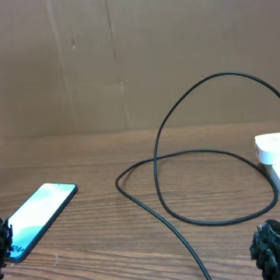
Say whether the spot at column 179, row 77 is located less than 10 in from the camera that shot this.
no
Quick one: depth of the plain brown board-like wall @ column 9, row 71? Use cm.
around 65.4 cm
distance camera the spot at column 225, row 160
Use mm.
around 465 mm
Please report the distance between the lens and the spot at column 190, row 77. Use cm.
around 58.0 cm
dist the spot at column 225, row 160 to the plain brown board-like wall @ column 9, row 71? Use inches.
around 22.6 in
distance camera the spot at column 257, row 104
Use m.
around 0.578 m
